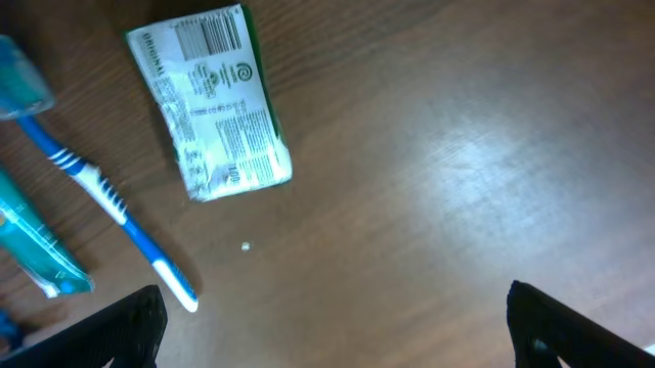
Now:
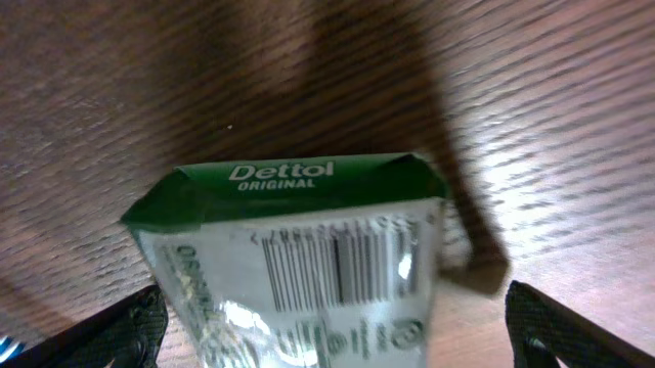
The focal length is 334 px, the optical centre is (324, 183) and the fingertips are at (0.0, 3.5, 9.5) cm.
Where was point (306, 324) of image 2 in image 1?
[199, 66]
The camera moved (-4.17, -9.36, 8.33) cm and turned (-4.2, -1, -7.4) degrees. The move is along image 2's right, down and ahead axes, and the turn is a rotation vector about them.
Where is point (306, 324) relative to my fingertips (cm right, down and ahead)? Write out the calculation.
In image 1: (199, 66)
Lens distortion: small
With the camera's turn undone = (199, 66) rotated by (4.2, 1, 7.4) degrees = (220, 23)
Shift in y = 23 - 324 = -301 px
Pixels from centre = 23 - 183 = -160 px
Depth = (focal length * move down - pixels from centre * move ahead) / shift = (334 * (-9.36) - (-160) * 8.33) / (-301) = (-3126.24 - (-1332.8)) / (-301) = -1793.44 / (-301) = 6.0 cm
Right of the camera = (x - centre x) * depth / focal length = (306 - 324) * 6.0 / 334 = -0.3 cm
Down from the camera = (y - centre y) * depth / focal length = (324 - 183) * 6.0 / 334 = 2.5 cm
Offset = (right, down, depth) - fingertips = (-0.3, 2.5, 6.0) - (0.0, 3.5, 9.5) = (-0.3, -1.0, -3.5) cm
Between the fingers? no
